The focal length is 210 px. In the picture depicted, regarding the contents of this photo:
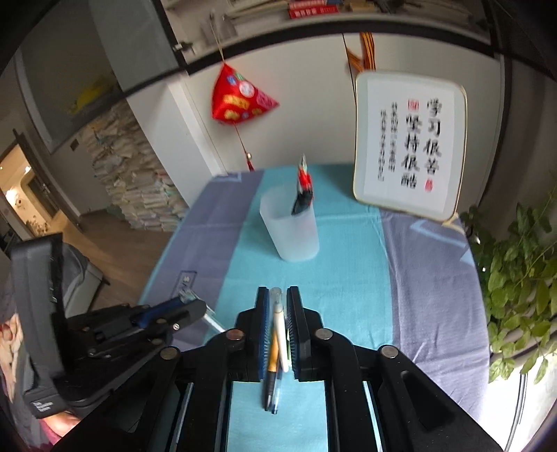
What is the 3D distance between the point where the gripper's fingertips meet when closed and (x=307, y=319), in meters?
0.042

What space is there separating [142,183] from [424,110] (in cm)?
132.6

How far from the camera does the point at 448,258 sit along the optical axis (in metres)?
0.248

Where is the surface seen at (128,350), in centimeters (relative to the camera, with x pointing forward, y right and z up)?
(9.8, -9.4, -7.2)

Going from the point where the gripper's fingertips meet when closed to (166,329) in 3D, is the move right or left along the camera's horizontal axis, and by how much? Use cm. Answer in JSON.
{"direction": "left", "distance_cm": 8.1}

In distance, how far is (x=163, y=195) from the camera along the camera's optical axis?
1100 millimetres

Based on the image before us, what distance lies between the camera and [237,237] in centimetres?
39.3

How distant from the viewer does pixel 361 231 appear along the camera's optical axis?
0.327 m

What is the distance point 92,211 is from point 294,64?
10.914 feet

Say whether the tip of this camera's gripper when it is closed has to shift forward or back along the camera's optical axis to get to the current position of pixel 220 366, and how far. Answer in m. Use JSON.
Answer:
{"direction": "back", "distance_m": 0.067}

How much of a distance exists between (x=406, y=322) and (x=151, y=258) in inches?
57.23

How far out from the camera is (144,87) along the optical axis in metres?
0.401

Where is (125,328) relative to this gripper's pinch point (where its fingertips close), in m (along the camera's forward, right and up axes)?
(0.010, -0.131, -0.041)

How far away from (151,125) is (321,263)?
0.780 meters

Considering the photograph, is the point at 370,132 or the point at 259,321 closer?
the point at 259,321

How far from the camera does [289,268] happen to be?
1.052 ft

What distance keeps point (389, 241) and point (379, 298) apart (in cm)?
9.8

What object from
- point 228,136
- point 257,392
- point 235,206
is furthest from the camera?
point 228,136

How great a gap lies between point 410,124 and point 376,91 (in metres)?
0.077

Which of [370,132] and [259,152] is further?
[259,152]

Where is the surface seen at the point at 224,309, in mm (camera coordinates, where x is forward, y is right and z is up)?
(301, -79, -108)

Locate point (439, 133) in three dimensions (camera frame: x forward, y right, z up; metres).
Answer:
(0.232, 0.253, 0.162)

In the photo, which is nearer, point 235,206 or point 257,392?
point 257,392

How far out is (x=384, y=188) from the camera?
0.328m

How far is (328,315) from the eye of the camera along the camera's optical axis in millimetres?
257

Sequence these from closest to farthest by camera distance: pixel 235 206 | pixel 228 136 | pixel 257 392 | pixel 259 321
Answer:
pixel 259 321, pixel 257 392, pixel 235 206, pixel 228 136

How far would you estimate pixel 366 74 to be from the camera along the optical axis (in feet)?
0.837
